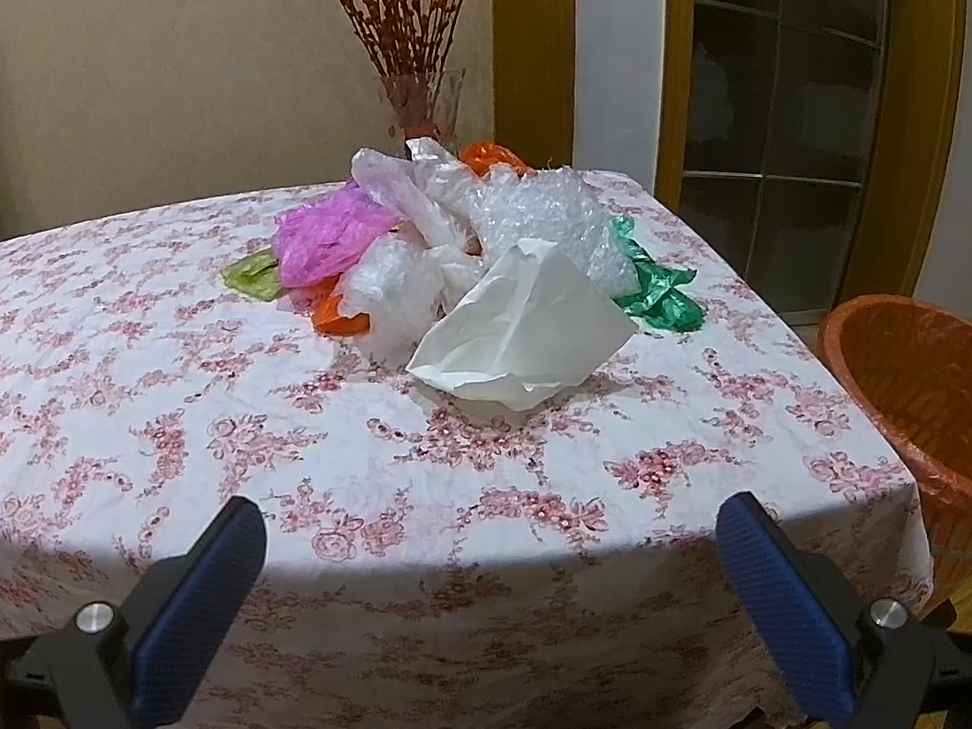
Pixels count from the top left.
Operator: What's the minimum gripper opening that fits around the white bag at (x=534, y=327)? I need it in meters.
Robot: About 0.091 m.
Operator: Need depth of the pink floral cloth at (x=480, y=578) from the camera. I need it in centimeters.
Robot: The pink floral cloth at (x=480, y=578) sits about 21.9 cm away.
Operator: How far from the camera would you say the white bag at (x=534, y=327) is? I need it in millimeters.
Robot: About 300 mm from the camera.
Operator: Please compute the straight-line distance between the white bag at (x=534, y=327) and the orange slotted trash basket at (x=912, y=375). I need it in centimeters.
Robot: That's roughly 44.8 cm.
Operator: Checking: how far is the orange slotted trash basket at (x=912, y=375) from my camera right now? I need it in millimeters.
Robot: The camera is 450 mm from the orange slotted trash basket at (x=912, y=375).
